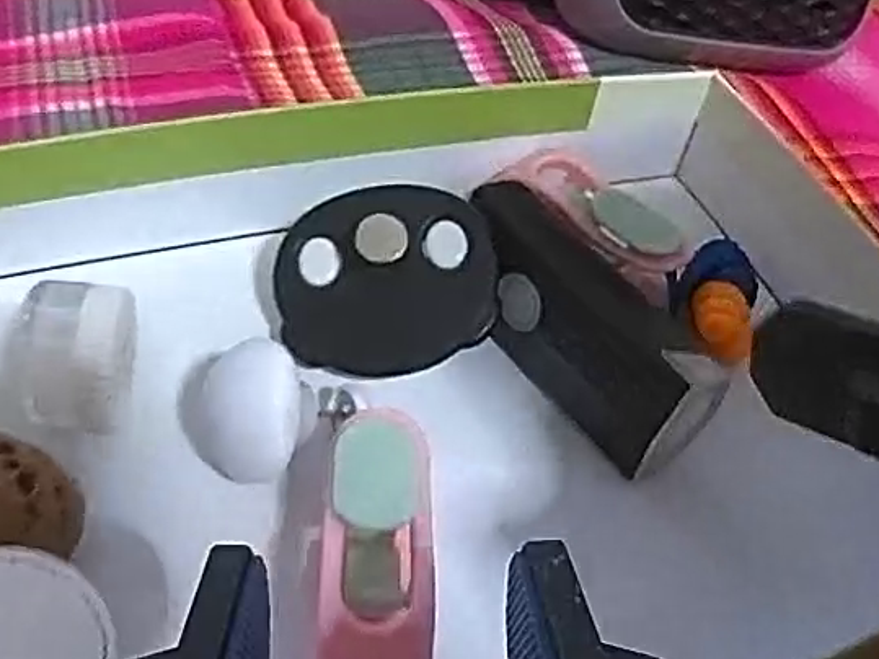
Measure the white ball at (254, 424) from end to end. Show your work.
True size: about 2.5 cm
Edge pixels: (210, 354), (284, 473)
Apparent size = sqrt((284 - 210)^2 + (473 - 354)^2) = 140 px
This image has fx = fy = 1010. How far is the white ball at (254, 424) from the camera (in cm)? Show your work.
Depth = focal length * true size / apparent size = 1010 * 2.5 / 140 = 18.0 cm
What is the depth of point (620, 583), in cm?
18.0
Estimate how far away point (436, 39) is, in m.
0.30
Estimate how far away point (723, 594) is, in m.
0.18
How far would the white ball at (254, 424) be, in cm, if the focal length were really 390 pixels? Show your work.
Depth = focal length * true size / apparent size = 390 * 2.5 / 140 = 7.0 cm
